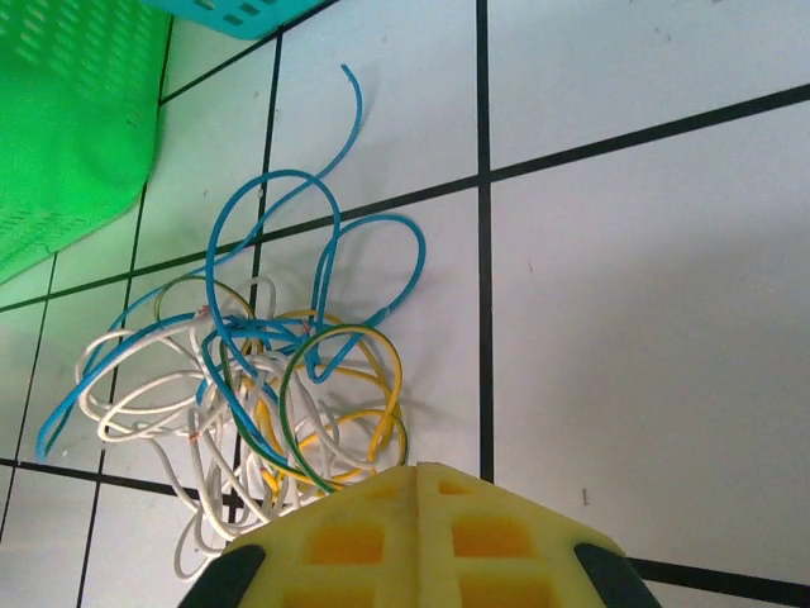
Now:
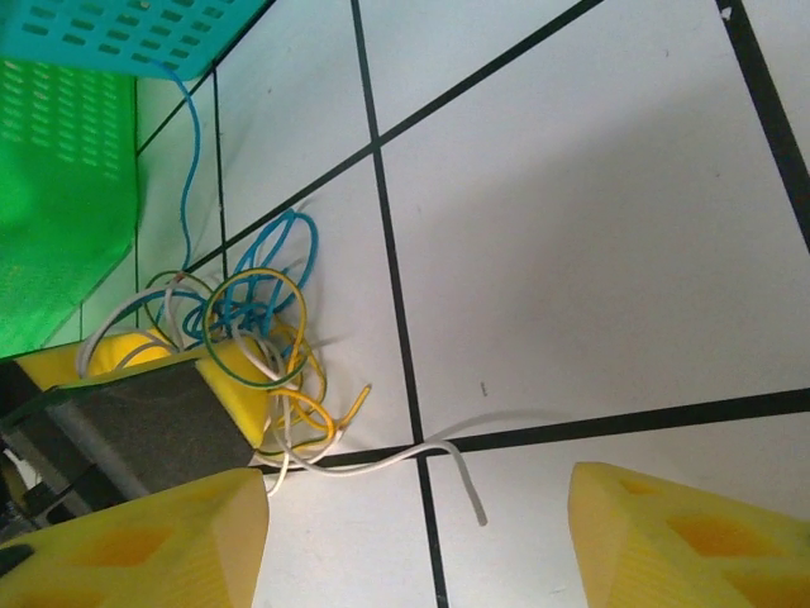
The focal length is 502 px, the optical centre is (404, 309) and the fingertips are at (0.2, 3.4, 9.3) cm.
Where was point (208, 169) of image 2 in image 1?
[253, 145]
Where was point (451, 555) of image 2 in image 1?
out of view
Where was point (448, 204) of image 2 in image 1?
[571, 274]
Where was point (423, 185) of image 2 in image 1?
[539, 242]
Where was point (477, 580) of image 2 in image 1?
out of view
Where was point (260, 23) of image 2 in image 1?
[351, 0]
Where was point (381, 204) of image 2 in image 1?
[480, 249]
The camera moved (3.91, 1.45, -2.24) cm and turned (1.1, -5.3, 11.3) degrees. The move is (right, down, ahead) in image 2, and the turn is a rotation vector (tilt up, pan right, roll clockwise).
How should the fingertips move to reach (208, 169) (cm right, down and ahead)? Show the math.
In image 1: (253, 145)
Lens distortion: small
Corrected for the turn = (253, 145) rotated by (-1.1, 5.3, -11.3) degrees = (276, 187)
Parallax in x = 276 - 208 = 68 px
Pixels from centre = 276 - 404 = -128 px
Depth = (focal length * move right - pixels from centre * move ahead) / parallax = (502 * 3.91 - (-128) * (-2.24)) / 68 = (1962.82 - 286.72) / 68 = 1676.1 / 68 = 24.6 cm
Right of the camera = (x - centre x) * depth / focal length = (208 - 404) * 24.6 / 502 = -9.6 cm
Down from the camera = (y - centre y) * depth / focal length = (169 - 309) * 24.6 / 502 = -6.9 cm
Offset = (right, down, depth) - fingertips = (-9.6, -6.9, 24.6) - (0.2, 3.4, 9.3) = (-9.8, -10.3, 15.3) cm
Between the fingers? no
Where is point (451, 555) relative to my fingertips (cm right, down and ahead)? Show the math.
In image 1: out of view, so can't triangulate
Depth: about 13.3 cm
Right of the camera = (x - centre x) * depth / focal length = (451 - 404) * 13.3 / 502 = 1.2 cm
Down from the camera = (y - centre y) * depth / focal length = (555 - 309) * 13.3 / 502 = 6.5 cm
Offset = (right, down, depth) - fingertips = (1.2, 6.5, 13.3) - (0.2, 3.4, 9.3) = (1.0, 3.1, 4.0) cm
Between the fingers? no
